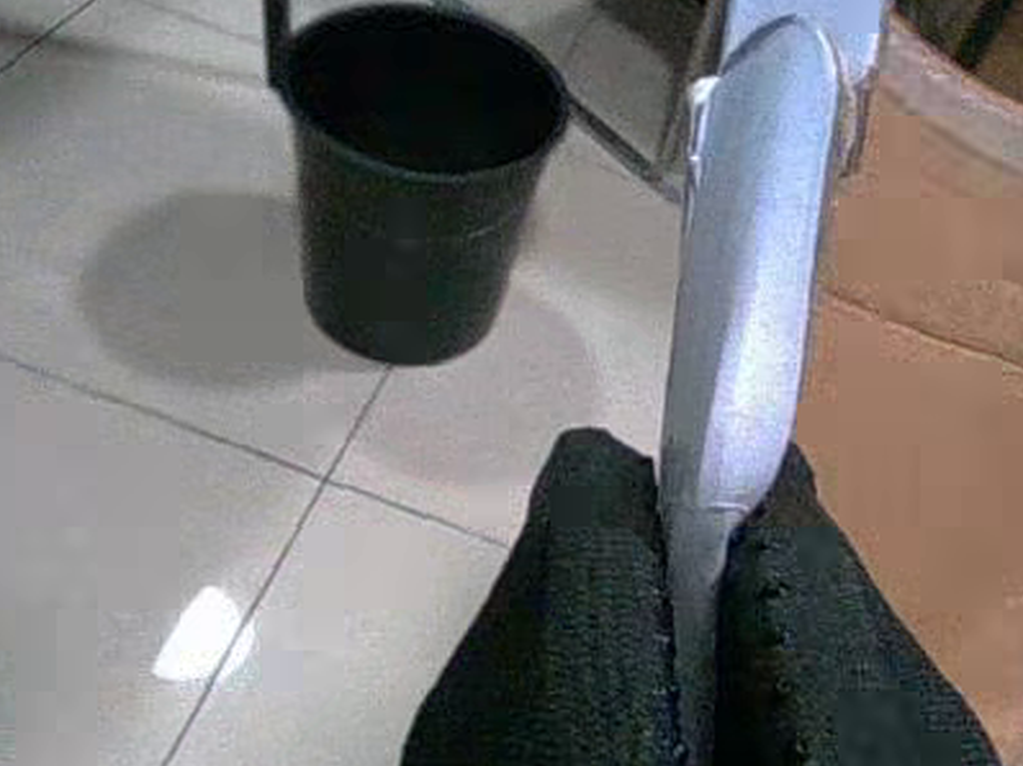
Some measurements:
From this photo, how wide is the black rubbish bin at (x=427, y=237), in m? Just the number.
0.195
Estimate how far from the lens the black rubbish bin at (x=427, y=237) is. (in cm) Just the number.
86.8
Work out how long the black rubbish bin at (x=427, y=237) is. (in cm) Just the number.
31.8
